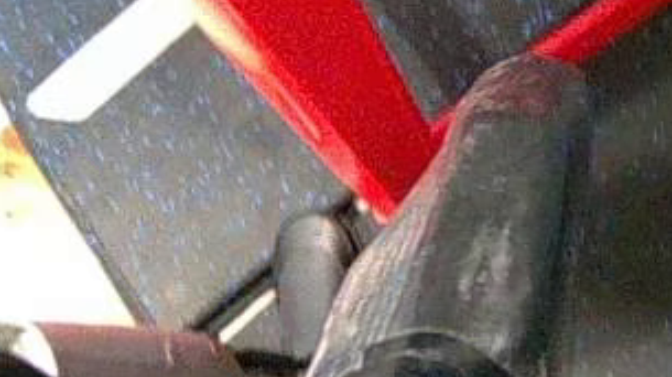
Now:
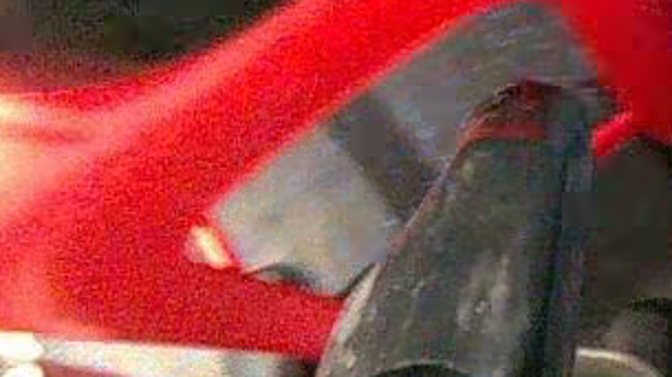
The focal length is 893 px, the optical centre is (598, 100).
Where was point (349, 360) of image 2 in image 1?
on the gripper
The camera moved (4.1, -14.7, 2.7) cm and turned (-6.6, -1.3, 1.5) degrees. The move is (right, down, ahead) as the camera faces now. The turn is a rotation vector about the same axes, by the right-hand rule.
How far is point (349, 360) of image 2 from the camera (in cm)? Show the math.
In image 1: it moves with the camera, so can't triangulate
Depth ≈ 5.9 cm
